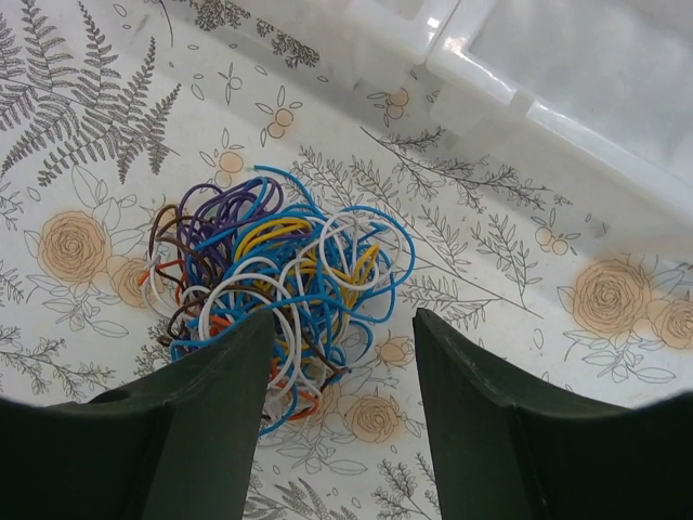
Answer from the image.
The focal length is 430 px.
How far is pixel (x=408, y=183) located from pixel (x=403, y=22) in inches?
3.6

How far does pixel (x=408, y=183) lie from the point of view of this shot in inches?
8.8

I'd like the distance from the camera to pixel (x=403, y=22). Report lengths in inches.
5.6

